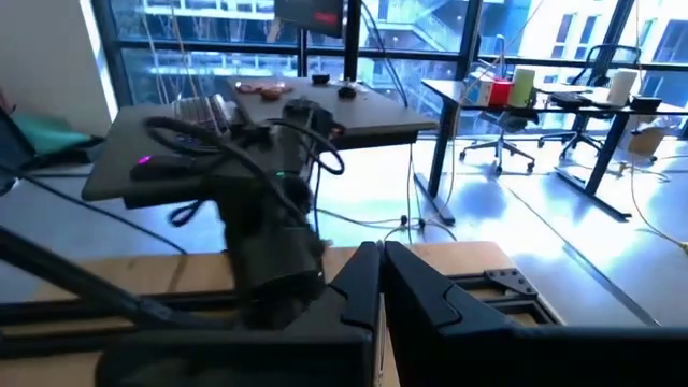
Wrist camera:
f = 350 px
[request] Relative to the spot at pixel (281, 76), how far back does the spot at pixel (233, 39) sit (feet)?
[reply] 5.6 feet.
[request] How far is the spot at pixel (478, 283) from where the picture was taken (feet)?
[reply] 1.8 feet.
[request] At what distance from the camera does the spot at pixel (388, 212) appear (feet)?
[reply] 7.8 feet.
[request] how about the spot at pixel (172, 281), is it farther than 0.9 feet from the camera
Reply YES or NO.
[reply] YES.
[request] Please report the distance between the lens and the spot at pixel (502, 42). [feet]
[reply] 10.6 feet.
